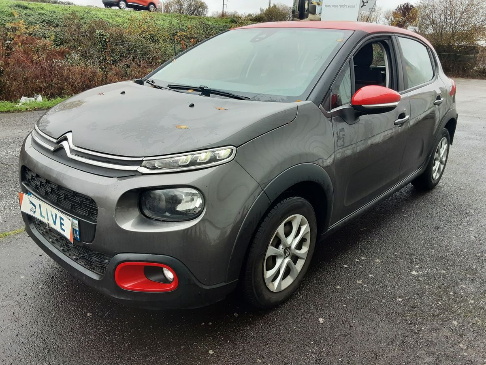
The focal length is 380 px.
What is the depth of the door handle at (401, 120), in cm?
260.7
